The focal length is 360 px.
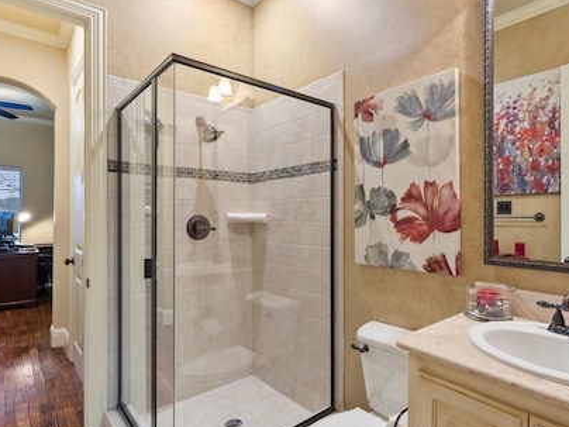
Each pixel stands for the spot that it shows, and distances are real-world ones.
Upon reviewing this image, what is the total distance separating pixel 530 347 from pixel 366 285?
0.86 m

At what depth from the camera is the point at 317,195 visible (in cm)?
213

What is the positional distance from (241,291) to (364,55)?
166 cm

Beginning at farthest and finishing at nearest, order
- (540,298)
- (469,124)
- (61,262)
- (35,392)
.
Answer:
(61,262) > (35,392) > (469,124) > (540,298)

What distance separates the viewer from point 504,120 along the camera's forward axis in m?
1.32

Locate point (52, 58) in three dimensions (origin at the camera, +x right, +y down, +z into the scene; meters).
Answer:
(-2.10, -1.42, 3.56)

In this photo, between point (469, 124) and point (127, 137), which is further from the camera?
point (127, 137)

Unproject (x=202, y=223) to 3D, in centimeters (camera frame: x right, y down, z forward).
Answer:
(-50, 6, 233)

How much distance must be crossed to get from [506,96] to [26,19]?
369cm

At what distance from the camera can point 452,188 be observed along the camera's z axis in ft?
4.80

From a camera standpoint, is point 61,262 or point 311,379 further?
point 61,262

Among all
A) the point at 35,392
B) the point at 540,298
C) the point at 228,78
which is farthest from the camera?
the point at 35,392

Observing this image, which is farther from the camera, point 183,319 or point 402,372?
point 183,319

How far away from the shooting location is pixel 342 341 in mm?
1992

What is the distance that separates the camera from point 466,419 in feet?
2.98

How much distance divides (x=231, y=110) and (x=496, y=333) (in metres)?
1.93

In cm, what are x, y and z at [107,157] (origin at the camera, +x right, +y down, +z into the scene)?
(-100, -32, 220)

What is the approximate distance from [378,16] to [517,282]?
145cm

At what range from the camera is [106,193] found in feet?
7.15

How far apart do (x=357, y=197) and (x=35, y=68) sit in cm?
326

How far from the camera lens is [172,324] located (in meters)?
1.92

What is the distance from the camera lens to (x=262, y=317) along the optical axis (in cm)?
248

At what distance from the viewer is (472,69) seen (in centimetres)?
143
